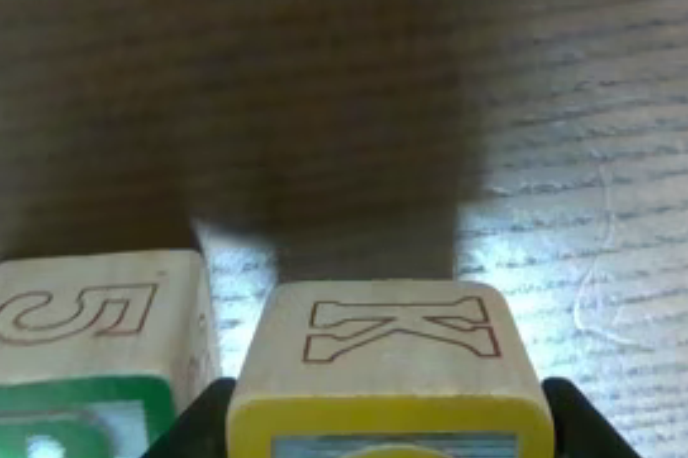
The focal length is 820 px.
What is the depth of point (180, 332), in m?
0.098
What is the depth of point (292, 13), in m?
0.106
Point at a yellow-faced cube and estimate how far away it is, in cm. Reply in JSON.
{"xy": [390, 416], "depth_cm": 7.4}
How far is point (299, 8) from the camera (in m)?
0.106
